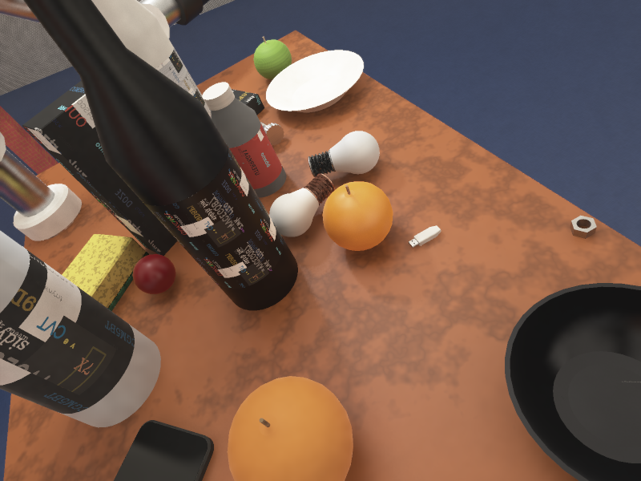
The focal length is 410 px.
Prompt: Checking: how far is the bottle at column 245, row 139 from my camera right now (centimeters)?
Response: about 44.2 centimetres

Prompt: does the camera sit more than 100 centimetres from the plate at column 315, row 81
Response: no

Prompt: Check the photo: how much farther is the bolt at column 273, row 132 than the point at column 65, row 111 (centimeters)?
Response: about 18.2 centimetres

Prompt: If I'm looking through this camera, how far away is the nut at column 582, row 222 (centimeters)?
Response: about 34.5 centimetres

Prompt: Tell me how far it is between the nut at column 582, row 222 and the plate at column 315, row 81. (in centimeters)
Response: about 43.0 centimetres

